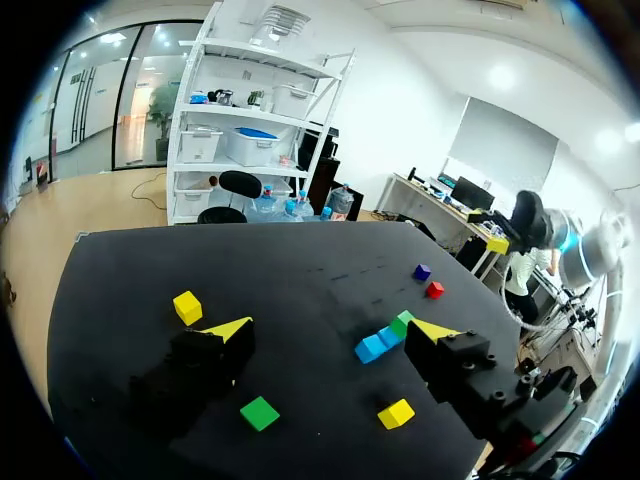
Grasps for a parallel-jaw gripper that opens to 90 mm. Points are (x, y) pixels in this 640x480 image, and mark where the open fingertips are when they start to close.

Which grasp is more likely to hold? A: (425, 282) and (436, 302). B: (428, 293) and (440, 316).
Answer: A

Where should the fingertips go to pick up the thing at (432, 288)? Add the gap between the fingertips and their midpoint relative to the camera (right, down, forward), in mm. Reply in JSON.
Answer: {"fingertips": [[421, 283], [445, 300]], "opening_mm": 82, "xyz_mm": [267, 124, 486]}

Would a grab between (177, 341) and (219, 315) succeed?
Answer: No

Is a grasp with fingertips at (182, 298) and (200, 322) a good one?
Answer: Yes

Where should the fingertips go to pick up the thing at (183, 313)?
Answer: [[171, 322], [208, 306]]

